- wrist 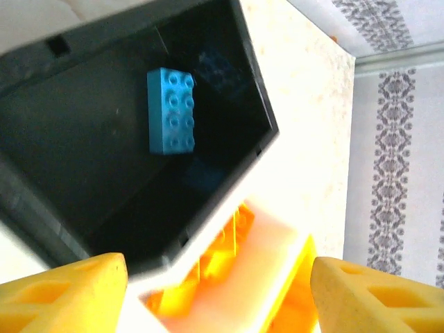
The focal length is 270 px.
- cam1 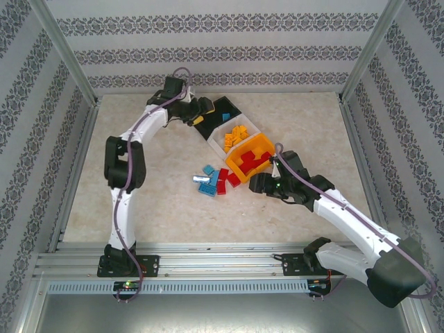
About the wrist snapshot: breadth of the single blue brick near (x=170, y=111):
0.04m
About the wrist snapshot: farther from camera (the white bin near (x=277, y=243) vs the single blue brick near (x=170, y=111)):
The white bin
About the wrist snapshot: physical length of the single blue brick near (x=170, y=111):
0.07m
